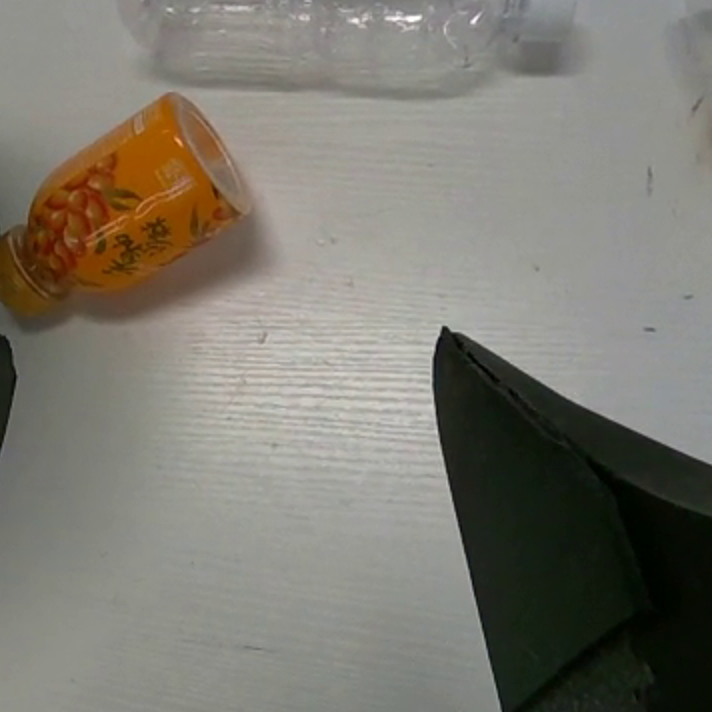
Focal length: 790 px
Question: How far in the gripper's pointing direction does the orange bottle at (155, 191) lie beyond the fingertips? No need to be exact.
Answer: Approximately 14 cm.

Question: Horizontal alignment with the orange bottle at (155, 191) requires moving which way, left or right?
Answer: That's left.

